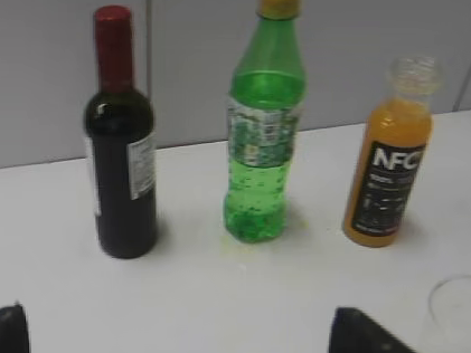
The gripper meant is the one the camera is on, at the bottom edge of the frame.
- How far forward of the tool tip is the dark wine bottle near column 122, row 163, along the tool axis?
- Something like 33.8 cm.
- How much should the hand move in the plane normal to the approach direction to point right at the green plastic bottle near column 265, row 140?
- Move the gripper 7.9 cm right and 4.2 cm down.
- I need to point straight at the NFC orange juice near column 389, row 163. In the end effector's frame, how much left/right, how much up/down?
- Aligning the claw with the NFC orange juice near column 389, row 163 in the gripper's frame takes 18.7 cm right and 6.3 cm down.
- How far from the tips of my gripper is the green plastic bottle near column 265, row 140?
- 37.0 cm from the fingertips.
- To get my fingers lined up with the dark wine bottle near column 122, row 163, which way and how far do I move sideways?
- 4.3 cm left, more or less.
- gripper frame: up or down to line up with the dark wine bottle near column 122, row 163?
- In the end effector's frame, pointing straight at the dark wine bottle near column 122, row 163 requires the gripper to move down.
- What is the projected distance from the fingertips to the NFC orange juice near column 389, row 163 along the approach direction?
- 35.8 cm in the pointing direction.
